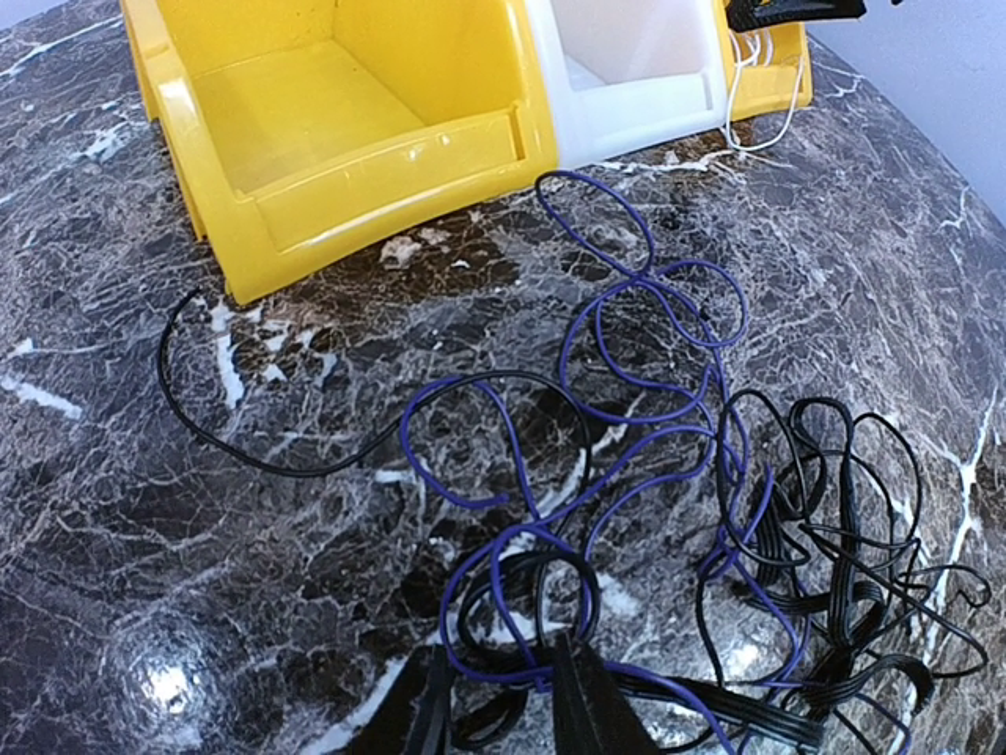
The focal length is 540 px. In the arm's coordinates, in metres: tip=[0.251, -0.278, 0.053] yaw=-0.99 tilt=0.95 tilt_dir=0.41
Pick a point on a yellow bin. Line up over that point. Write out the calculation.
Yellow bin: pixel (330, 125)
Going straight down, the gripper lands at: (472, 664)
Error right in the image ≈ -0.063 m
Error up in the image ≈ 0.203 m
Image right, in the arm's axes = (cos(yaw), sin(yaw)) = (cos(-0.99), sin(-0.99)) = (0.549, -0.836)
Image up, in the arm's axes = (-sin(yaw), cos(yaw)) = (0.836, 0.549)
Move = error right × image right + error up × image up = -0.063 × (0.549, -0.836) + 0.203 × (0.836, 0.549) = (0.135, 0.164) m
New position = tip + move = (0.251, -0.278) + (0.135, 0.164) = (0.386, -0.114) m
Length of the move = √(0.135² + 0.164²) = 0.212 m
Lined up before moving (within 0.02 m)? 0.212 ≥ 0.02, so no
